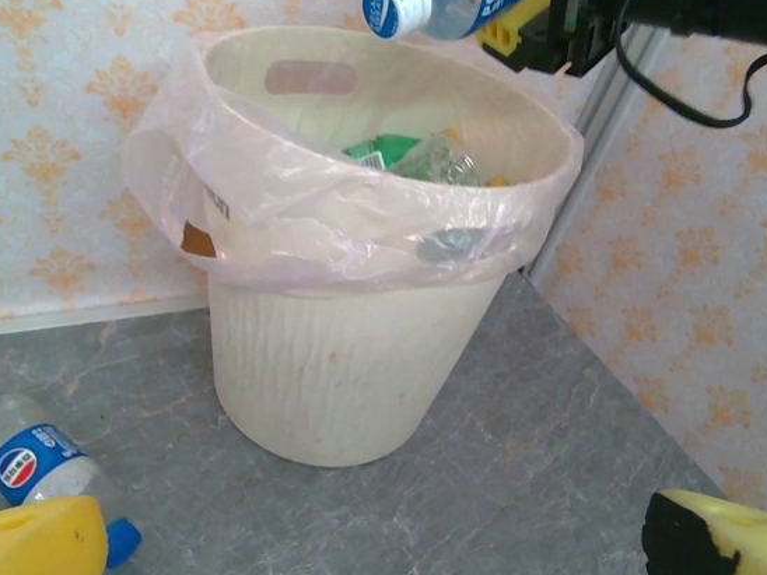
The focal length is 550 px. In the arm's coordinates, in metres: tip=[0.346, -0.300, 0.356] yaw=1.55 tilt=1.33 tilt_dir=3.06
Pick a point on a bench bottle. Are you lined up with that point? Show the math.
Bench bottle: pixel (41, 466)
Spot straight below the gripper: below the picture
Gap right in the picture: about -0.165 m
Gap up in the picture: about 0.173 m
Picture right, in the arm's axes = (cos(yaw), sin(yaw)) = (cos(1.55), sin(1.55)) = (0.021, 1.000)
Picture up, in the arm's axes = (-sin(yaw), cos(yaw)) = (-1.000, 0.021)
Move = gap right * picture right + gap up * picture up = -0.165 * (0.021, 1.000) + 0.173 * (-1.000, 0.021) = (-0.176, -0.161) m
Goal = tip + move = (0.346, -0.300) + (-0.176, -0.161) = (0.170, -0.461) m
Length of the move = sqrt((-0.176)^2 + (-0.161)^2) = 0.239 m
Lined up (within 0.02 m)? 0.239 >= 0.02, so no
